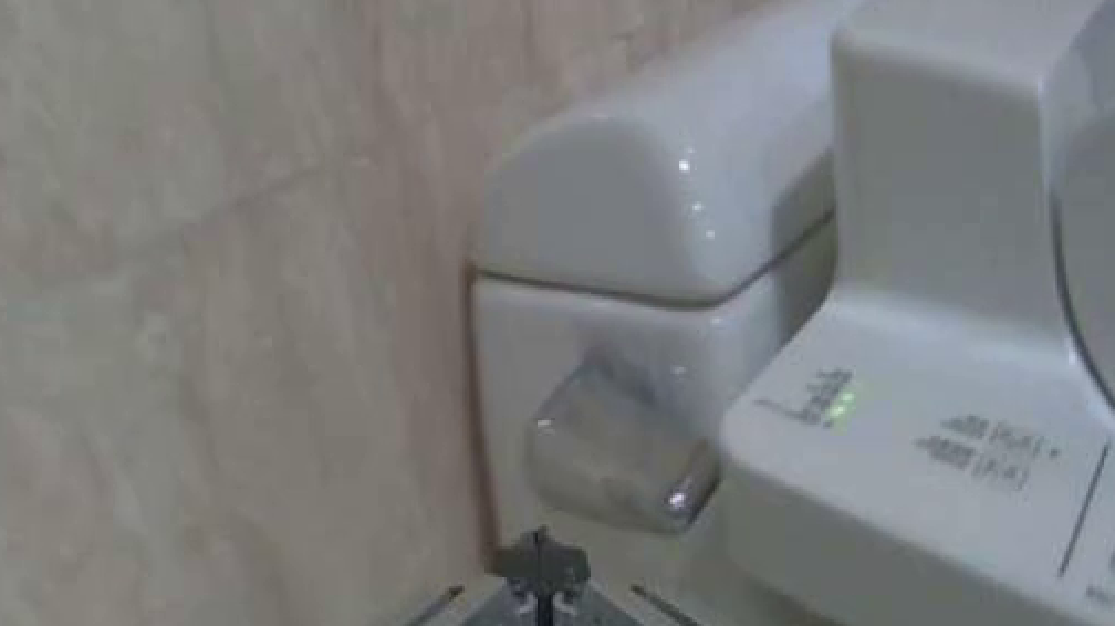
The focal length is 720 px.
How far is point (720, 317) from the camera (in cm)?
29.2
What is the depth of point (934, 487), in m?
0.200
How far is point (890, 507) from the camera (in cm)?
19.8
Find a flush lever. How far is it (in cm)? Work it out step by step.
Pixel: (613, 461)
Endpoints: (550, 395), (682, 527)
Size in pixels = sqrt((682 - 550)^2 + (527 - 395)^2) = 187 px
Real size: about 7.6 cm
Distance from the camera = focal length * real size / size in pixels = 720 * 7.6 / 187 = 29.3 cm
